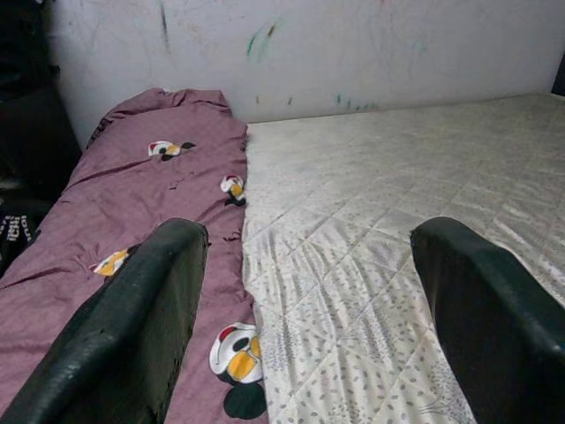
Q1. Is the surface at (498, 127) at less than 70 in from the camera? (Y/N)
A1. Y

Q2. Which is the more faraway one, the surface at (277, 180) or the surface at (334, 37)? Tell me briefly.
A2. The surface at (334, 37), I'd say.

Q3. The surface at (258, 279): how much farther than the surface at (290, 390)? Roughly is fine. Tell me briefly.
A3. Just about 7 in.

Q4. Give the depth of the surface at (414, 346) relative to the camera. Roughly is fine. Answer in a sentence.
A4. The depth is 20 in.

Q5. How far from the camera would you say the surface at (222, 50) is? Roughly is fine. Tell me briefly.
A5. 47 in, roughly.

Q6. The surface at (334, 37) from the surface at (498, 127), distance? Roughly is fine. Tell me briefly.
A6. Best guess: 24 in.

